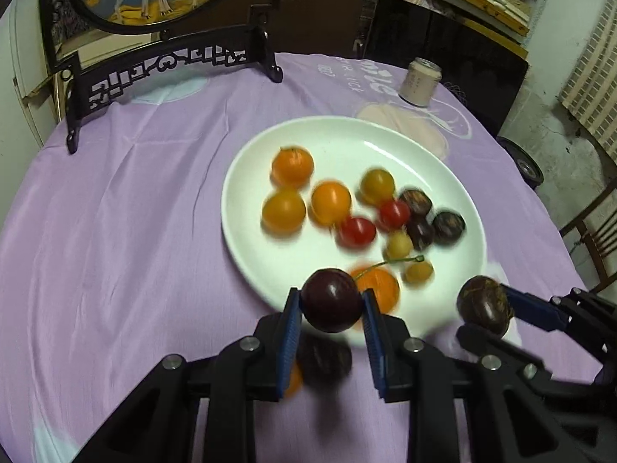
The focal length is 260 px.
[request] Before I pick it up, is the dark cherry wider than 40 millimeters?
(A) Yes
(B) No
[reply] (B) No
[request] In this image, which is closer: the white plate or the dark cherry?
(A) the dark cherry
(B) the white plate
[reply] (A) the dark cherry
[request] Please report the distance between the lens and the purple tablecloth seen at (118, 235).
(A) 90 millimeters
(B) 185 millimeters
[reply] (B) 185 millimeters
